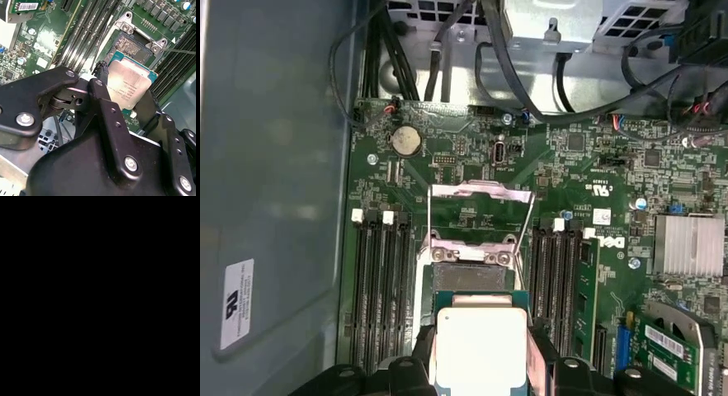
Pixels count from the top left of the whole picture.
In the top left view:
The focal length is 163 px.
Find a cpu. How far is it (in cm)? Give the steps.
Pixel: (127, 87)
Opposite edges: (108, 70), (143, 94)
Span in the image = sqrt((143 - 108)^2 + (94 - 70)^2) = 42 px
Actual span ≈ 4.2 cm
Depth = focal length * actual span / span in the image = 163 * 4.2 / 42 = 16.3 cm
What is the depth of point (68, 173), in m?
0.056
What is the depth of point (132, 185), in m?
0.060
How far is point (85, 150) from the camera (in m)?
0.067
